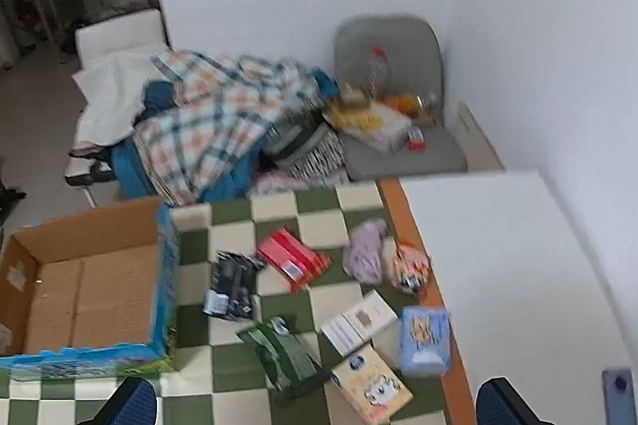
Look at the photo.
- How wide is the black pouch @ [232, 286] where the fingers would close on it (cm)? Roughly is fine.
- 7 centimeters
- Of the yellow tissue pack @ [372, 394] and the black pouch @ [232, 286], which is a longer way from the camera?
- the black pouch
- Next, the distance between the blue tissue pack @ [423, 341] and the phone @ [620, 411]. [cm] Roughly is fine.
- 40 centimeters
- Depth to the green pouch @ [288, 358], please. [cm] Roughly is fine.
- 51 centimeters
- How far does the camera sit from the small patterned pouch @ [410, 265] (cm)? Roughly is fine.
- 59 centimeters
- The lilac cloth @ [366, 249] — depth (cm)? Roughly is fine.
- 61 centimeters
